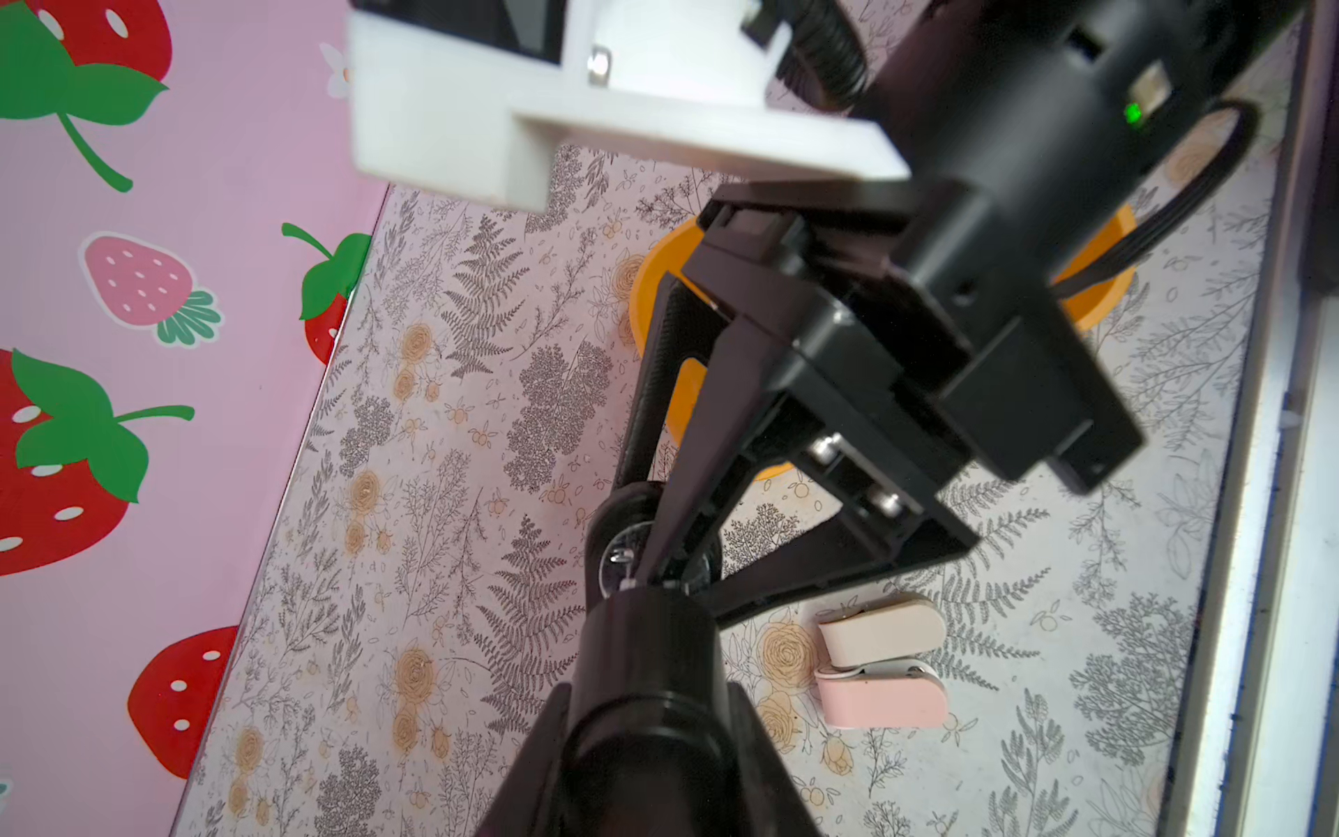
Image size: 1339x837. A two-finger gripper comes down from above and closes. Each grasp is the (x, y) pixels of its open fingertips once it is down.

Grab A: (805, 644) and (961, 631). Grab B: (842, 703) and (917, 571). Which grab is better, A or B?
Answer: A

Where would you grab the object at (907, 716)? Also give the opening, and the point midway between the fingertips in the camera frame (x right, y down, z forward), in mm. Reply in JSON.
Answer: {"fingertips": [[857, 585], [895, 733]], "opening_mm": 76, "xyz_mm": [132, 120, 274]}

